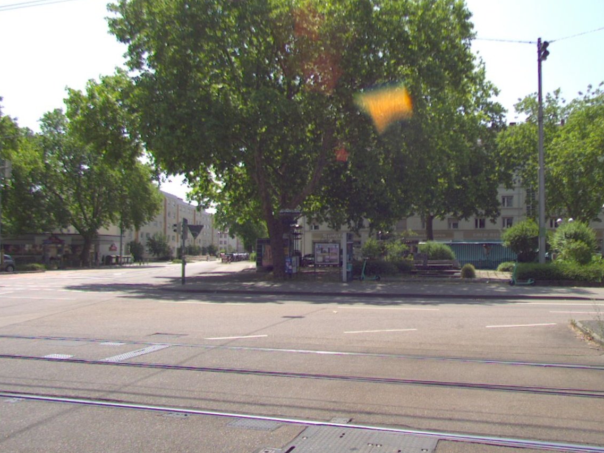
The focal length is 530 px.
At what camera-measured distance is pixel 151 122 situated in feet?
82.5

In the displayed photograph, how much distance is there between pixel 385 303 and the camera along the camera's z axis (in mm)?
16684

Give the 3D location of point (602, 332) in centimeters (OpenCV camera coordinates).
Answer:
(517, 177, 860)

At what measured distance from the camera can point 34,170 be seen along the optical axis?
6023cm

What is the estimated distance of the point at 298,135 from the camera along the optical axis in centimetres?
2548

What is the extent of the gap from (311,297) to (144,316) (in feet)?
26.6

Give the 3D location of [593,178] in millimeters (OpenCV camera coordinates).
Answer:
(25401, -4112, 43751)

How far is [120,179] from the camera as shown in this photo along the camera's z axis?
6889 centimetres

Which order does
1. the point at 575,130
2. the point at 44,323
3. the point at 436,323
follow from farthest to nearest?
1. the point at 575,130
2. the point at 44,323
3. the point at 436,323

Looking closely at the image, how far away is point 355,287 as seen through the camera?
22.9m

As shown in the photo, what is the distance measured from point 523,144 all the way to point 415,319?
142ft

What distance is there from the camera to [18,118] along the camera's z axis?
50.0m

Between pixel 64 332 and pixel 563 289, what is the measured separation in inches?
704

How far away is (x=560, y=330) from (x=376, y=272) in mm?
21463

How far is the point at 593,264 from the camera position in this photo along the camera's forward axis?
74.6 ft

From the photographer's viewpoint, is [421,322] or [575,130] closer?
[421,322]

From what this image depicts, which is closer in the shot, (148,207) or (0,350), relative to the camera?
(0,350)

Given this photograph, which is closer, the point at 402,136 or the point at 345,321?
the point at 345,321

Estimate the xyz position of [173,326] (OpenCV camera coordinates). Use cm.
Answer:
(-256, 196, 1103)

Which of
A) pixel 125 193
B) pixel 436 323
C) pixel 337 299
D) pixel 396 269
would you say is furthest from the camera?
pixel 125 193

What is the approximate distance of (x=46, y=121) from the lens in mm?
69064

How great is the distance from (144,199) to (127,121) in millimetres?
42168

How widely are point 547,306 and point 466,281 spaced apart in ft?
39.2
